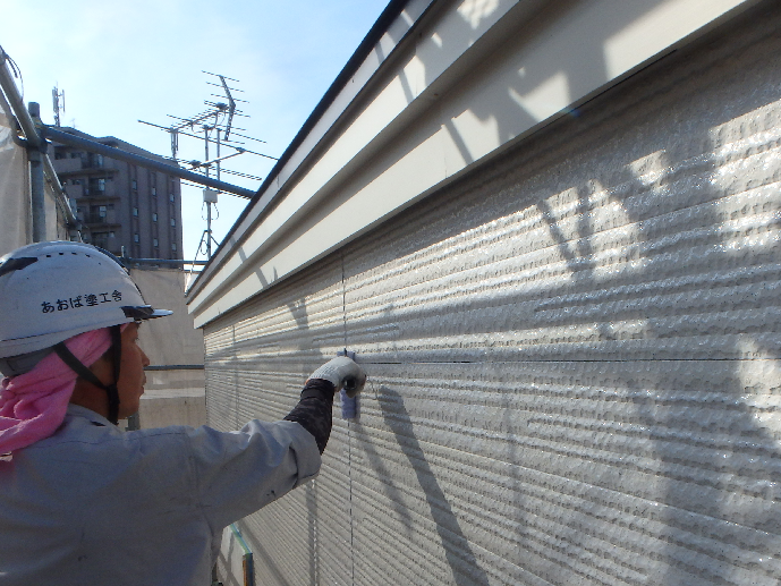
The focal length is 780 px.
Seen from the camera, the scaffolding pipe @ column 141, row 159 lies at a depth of seventeen feet.
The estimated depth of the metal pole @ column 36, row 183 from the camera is thirteen feet.
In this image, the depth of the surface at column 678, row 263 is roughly four feet.
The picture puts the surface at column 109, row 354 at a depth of six feet.
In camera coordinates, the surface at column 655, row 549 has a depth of five feet.
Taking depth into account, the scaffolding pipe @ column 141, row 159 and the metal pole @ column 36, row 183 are four feet apart.
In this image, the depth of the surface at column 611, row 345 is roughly five feet.
